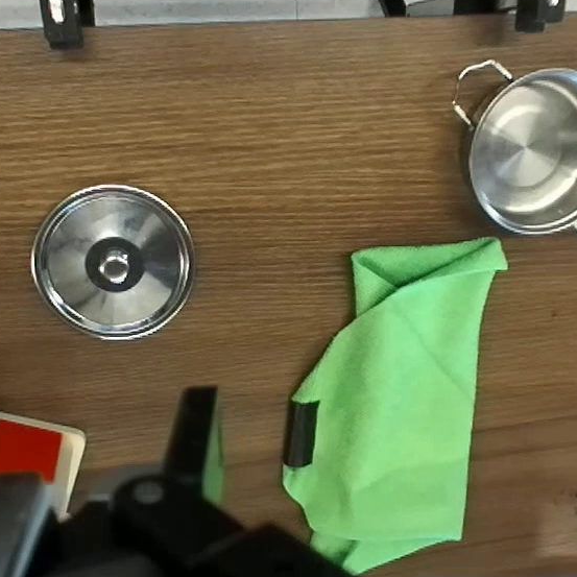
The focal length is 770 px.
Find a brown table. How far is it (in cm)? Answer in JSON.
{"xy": [259, 138], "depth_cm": 45.3}
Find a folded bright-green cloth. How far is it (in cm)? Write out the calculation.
Location: (405, 399)
Edge pixels: (300, 385), (474, 415)
Size in pixels = sqrt((474 - 300)**2 + (415 - 385)**2) = 177 px
Actual size ~ 12.5 cm
Depth = focal length * actual size / size in pixels = 770 * 12.5 / 177 = 54.4 cm
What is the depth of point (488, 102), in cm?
44.4
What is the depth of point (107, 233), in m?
0.453
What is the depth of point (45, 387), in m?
0.488
